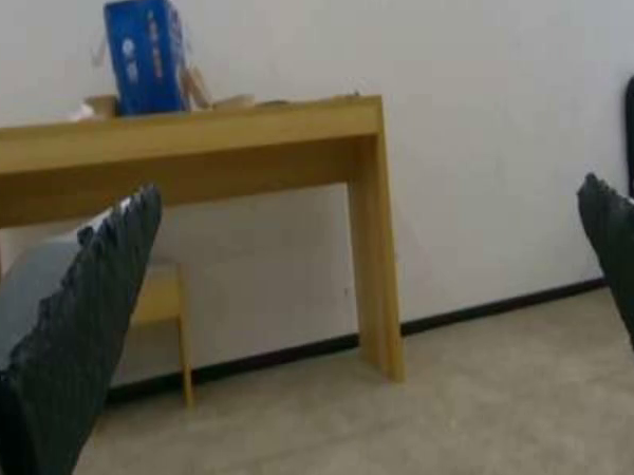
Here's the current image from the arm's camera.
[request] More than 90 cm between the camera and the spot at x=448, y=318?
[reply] yes
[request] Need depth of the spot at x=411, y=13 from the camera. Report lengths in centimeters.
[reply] 221.0 cm.
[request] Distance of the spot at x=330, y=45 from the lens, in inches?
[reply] It's about 83.9 in away.
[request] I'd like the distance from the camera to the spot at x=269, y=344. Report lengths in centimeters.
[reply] It's roughly 212.0 cm from the lens.
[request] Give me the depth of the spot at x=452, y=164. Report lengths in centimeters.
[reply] Its depth is about 228.0 cm.
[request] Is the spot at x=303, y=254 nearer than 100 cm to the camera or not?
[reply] no
